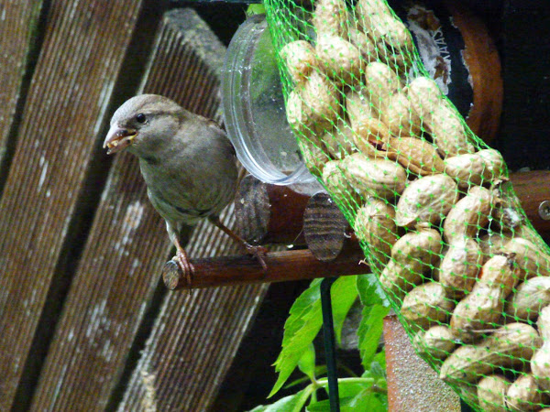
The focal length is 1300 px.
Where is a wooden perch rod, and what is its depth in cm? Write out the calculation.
Position in the image: (274, 269)
Opposite edges: (162, 276), (368, 265)
Size in pixels = √((368 − 162)² + (276 − 265)²) = 206 px
Actual size ≈ 11.2 cm
Distance = focal length × actual size ÷ size in pixels = 1300 × 11.2 ÷ 206 = 70.7 cm
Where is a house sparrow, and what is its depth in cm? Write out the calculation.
Position in the image: (179, 166)
Opposite edges: (137, 96), (263, 266)
Size in pixels = √((263 − 137)² + (266 − 96)²) = 212 px
Actual size ≈ 13.1 cm
Distance = focal length × actual size ÷ size in pixels = 1300 × 13.1 ÷ 212 = 80.3 cm
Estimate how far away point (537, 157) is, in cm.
73.6
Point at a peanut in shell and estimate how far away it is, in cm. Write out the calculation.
Position in the image: (377, 229)
Opposite edges: (372, 198), (382, 267)
Size in pixels = √((382 − 372)² + (267 − 198)²) = 70 px
Actual size ≈ 3.1 cm
Distance = focal length × actual size ÷ size in pixels = 1300 × 3.1 ÷ 70 = 57.6 cm
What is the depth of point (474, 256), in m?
0.544
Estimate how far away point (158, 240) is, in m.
0.869
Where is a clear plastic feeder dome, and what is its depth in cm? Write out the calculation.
Position in the image: (258, 108)
Opposite edges: (242, 24), (277, 183)
Size in pixels = √((277 − 242)² + (183 − 24)²) = 163 px
Actual size ≈ 9.5 cm
Distance = focal length × actual size ÷ size in pixels = 1300 × 9.5 ÷ 163 = 75.8 cm
